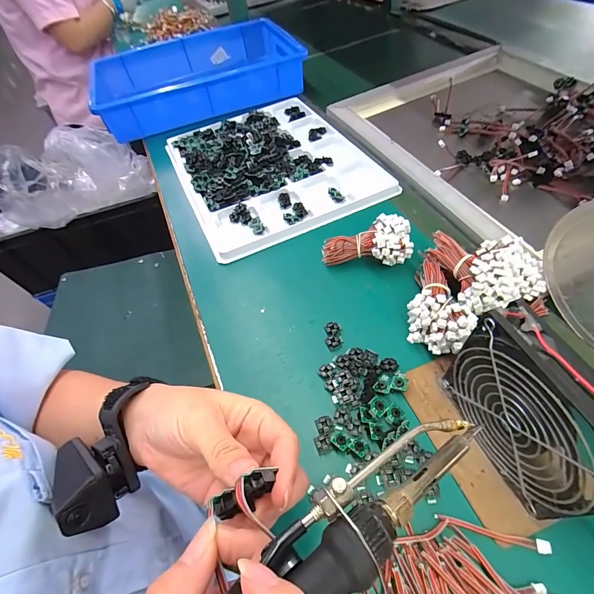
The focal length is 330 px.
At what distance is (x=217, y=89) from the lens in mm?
634

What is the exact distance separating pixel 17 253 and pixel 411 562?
121.2 centimetres

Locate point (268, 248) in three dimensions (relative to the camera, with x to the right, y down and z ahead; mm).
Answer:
(-38, -65, 442)

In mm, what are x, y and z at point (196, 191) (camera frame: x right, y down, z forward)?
(-155, -162, 511)

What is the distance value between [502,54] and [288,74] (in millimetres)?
449

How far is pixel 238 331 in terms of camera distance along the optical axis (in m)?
0.37

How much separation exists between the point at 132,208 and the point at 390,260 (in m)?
0.82

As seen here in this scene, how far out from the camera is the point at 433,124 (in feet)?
1.98

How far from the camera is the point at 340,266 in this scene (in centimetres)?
40.4

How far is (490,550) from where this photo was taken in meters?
0.23

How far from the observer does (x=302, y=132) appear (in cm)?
61.0

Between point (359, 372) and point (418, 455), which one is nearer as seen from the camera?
point (418, 455)

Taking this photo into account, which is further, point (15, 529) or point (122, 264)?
point (122, 264)

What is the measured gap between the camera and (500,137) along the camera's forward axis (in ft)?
1.73

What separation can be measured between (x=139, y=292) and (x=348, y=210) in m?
0.60

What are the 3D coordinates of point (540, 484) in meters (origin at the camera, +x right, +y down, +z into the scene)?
(0.178, 0.138, 0.231)

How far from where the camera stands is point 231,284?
40.9 centimetres

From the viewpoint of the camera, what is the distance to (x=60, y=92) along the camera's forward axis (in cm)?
114.0

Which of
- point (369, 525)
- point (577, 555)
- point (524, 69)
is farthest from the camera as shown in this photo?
point (524, 69)

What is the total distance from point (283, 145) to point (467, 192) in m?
0.30

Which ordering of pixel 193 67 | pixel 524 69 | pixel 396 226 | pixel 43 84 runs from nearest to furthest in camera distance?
pixel 396 226 < pixel 524 69 < pixel 193 67 < pixel 43 84

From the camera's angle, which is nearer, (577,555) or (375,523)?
(375,523)

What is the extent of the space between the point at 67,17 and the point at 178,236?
1.06 metres
